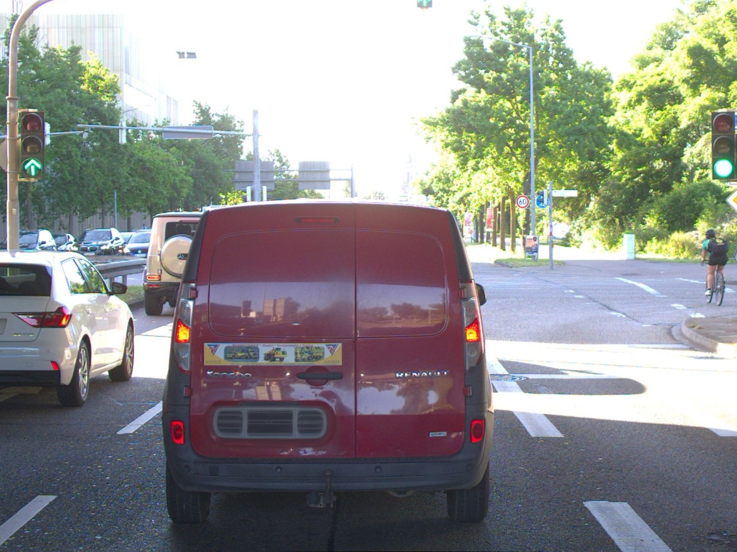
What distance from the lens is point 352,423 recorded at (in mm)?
7887

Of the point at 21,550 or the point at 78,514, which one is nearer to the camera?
the point at 21,550

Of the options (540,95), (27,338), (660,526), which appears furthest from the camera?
(540,95)

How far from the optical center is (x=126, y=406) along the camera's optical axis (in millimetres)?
14525

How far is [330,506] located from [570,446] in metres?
4.57

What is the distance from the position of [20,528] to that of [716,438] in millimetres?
5926

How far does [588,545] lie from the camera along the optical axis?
808 cm

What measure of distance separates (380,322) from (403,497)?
87 cm

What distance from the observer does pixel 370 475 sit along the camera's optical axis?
7799 millimetres

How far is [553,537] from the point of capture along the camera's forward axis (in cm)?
833

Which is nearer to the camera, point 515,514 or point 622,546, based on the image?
point 622,546

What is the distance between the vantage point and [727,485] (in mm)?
10053

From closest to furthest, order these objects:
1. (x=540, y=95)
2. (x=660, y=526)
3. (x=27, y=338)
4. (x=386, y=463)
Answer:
1. (x=386, y=463)
2. (x=660, y=526)
3. (x=27, y=338)
4. (x=540, y=95)

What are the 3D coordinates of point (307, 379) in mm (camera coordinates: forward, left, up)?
(7827, 302, -509)

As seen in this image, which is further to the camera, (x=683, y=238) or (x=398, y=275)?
(x=683, y=238)

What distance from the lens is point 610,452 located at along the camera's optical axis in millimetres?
11577

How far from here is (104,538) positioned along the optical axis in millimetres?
8287

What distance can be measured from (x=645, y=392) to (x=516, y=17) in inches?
2413

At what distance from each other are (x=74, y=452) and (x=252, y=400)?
13.0 ft

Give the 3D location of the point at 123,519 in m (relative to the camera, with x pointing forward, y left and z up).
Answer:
(8.83, 1.37, -1.35)

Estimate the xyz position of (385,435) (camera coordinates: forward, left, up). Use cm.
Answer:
(782, -9, -78)

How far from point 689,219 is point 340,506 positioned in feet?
238

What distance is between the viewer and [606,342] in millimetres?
23079
